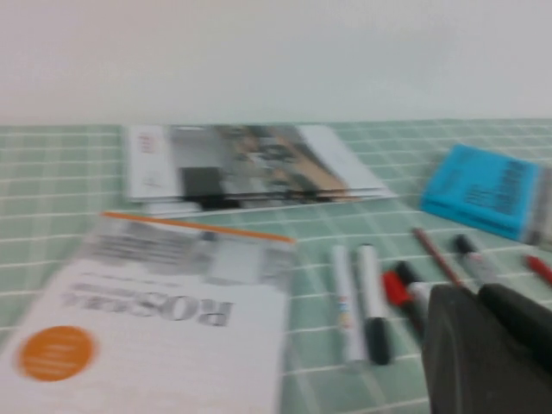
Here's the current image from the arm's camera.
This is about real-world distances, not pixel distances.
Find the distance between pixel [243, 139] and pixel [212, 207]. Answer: about 17.0 centimeters
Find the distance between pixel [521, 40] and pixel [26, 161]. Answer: about 72.1 centimeters
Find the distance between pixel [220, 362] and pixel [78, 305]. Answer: about 12.1 centimeters
